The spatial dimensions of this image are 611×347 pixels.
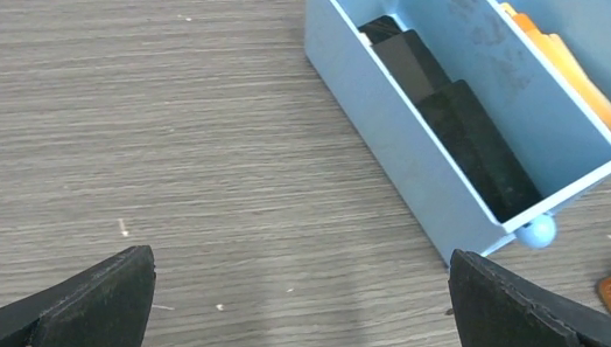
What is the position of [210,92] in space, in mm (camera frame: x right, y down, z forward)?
(-58, -48, 308)

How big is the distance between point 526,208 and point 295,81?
0.154 meters

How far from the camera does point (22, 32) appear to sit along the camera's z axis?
0.317m

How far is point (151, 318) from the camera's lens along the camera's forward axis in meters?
0.247

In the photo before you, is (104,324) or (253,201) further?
(253,201)

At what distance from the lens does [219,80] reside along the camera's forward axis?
12.33 inches

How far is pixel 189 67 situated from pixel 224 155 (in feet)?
0.217

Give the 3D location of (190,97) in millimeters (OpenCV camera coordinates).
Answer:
(-69, -45, 306)

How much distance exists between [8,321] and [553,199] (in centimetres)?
19.7

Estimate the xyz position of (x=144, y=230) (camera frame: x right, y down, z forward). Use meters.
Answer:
(-0.086, 0.031, 0.267)

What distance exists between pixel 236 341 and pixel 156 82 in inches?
6.36

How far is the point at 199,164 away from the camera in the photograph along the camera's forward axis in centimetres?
28.6

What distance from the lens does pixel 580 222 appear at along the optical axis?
28.9 centimetres

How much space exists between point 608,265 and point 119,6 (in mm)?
337

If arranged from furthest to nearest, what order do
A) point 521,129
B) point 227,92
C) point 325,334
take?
point 227,92 → point 521,129 → point 325,334

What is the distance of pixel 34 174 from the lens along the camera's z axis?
0.276 m

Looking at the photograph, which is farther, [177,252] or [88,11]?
[88,11]

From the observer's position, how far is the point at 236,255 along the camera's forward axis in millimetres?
264

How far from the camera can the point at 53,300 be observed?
10.1cm

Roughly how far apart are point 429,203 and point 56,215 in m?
0.196

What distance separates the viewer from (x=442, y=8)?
29.1cm

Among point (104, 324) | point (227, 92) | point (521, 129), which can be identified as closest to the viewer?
point (104, 324)

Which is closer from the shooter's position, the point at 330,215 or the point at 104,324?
the point at 104,324
